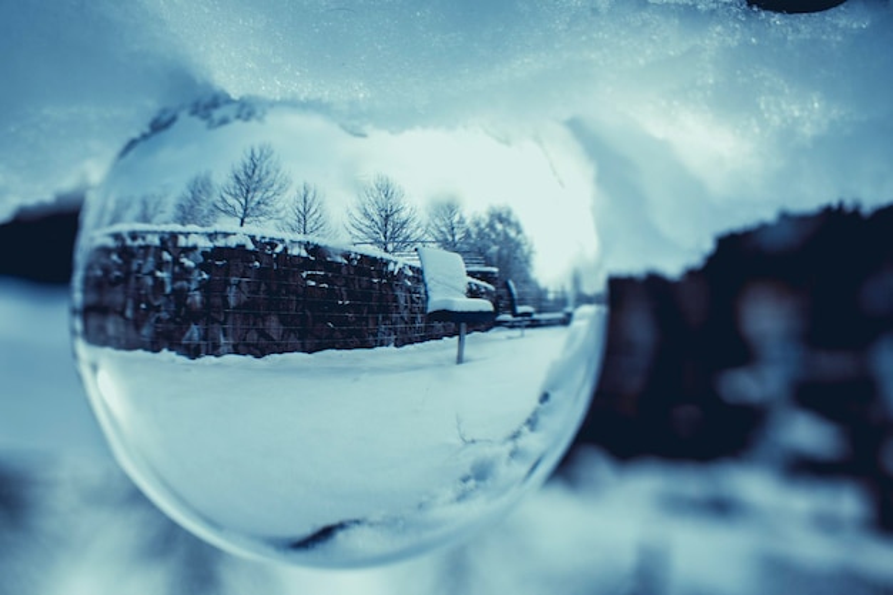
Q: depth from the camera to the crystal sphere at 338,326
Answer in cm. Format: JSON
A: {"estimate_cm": 9.5}
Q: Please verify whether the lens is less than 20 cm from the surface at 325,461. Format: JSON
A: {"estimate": true}
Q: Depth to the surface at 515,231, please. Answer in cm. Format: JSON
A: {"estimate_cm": 10.1}
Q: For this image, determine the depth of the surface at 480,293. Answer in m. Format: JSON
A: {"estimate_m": 0.097}
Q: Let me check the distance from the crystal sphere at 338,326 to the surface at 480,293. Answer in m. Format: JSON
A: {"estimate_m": 0.021}
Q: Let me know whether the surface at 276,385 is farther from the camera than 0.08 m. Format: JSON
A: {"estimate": true}
